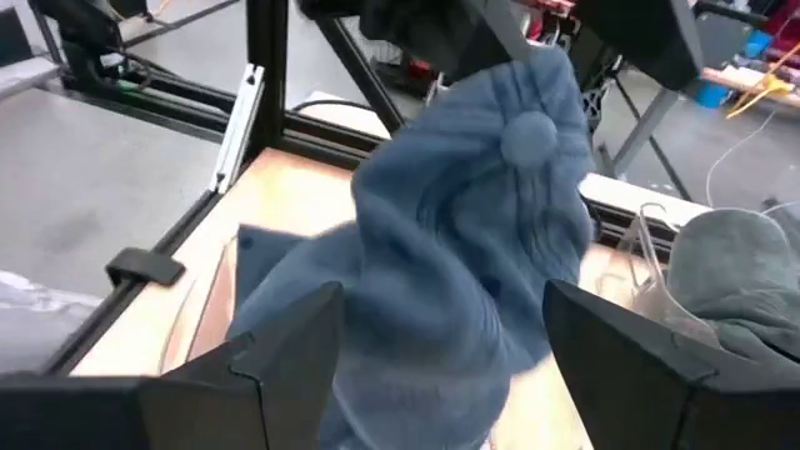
can see the hat: Yes
fingertip-to-pompom at column 531, row 131 displacement: 3 centimetres right, 4 centimetres up and 2 centimetres forward
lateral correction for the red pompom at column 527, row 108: Can't see any red pompom
